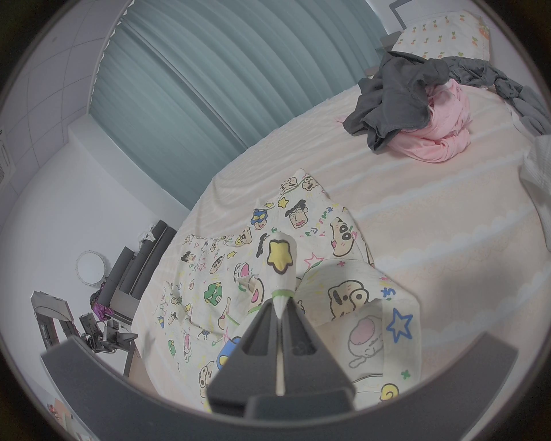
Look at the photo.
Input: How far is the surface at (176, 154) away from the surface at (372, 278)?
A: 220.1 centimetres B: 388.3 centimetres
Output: A
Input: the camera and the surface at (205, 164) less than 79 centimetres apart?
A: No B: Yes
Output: A
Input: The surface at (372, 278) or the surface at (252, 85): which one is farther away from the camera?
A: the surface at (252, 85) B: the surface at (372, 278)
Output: A
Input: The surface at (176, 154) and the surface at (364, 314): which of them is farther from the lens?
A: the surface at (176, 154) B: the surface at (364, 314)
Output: A
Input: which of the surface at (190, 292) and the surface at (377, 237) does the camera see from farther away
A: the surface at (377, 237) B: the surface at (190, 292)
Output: B
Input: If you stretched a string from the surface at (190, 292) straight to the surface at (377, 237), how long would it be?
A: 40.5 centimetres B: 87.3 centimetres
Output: A
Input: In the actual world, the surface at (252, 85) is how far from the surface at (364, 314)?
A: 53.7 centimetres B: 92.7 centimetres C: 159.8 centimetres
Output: C
